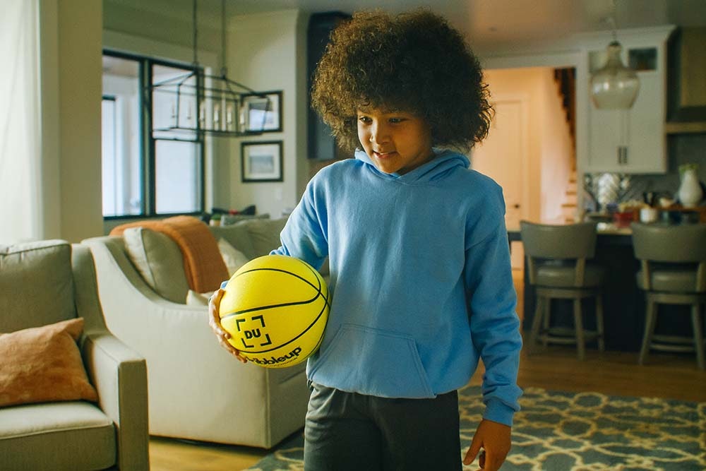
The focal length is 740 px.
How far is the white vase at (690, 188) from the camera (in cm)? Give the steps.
Opposite edges: (690, 168), (690, 208)
Physical span: about 37.7 cm
Apparent span = 208 - 168 = 40 px
Distance = focal length * physical span / apparent span = 740 * 37.7 / 40 = 697.5 cm
